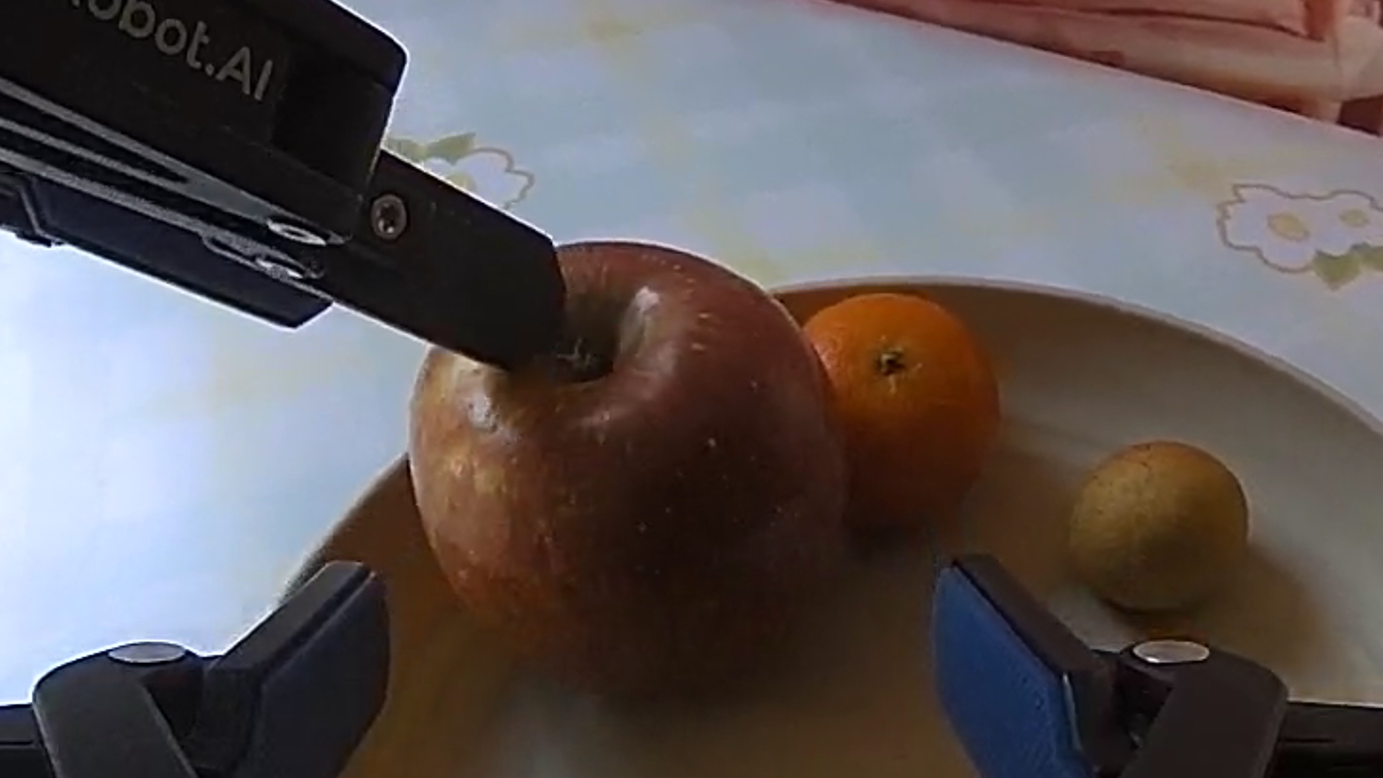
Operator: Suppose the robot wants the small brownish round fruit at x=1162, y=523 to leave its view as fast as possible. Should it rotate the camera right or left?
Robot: Left
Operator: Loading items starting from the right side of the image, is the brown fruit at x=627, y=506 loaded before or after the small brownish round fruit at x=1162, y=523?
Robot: After
